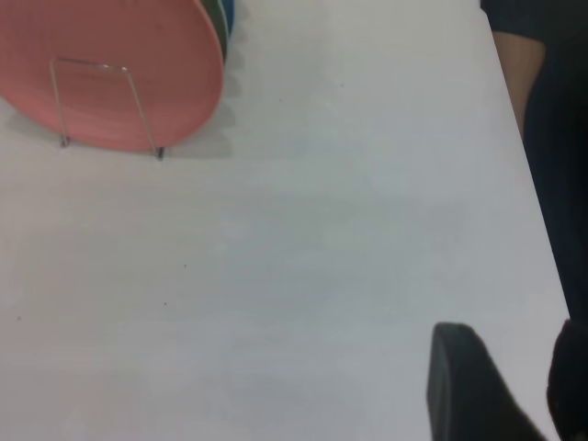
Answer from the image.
Does the spot at (358, 399) sit beyond the 80 cm mark from the camera? Write 1 for yes and 0 for no. 0
distance camera the spot at (355, 42)
Answer in a sentence. Looking through the camera, the spot at (355, 42) is about 61.6 cm away.
I need the actual distance from the spot at (391, 282) to the spot at (359, 310), not the on-screen one. Answer in a sentence. The straight-line distance between the spot at (391, 282) and the spot at (359, 310) is 3.9 cm.
From where this photo was taken, how far away is the spot at (92, 147)? Answer in a sentence. The distance between the camera and the spot at (92, 147) comes out to 50.9 cm.
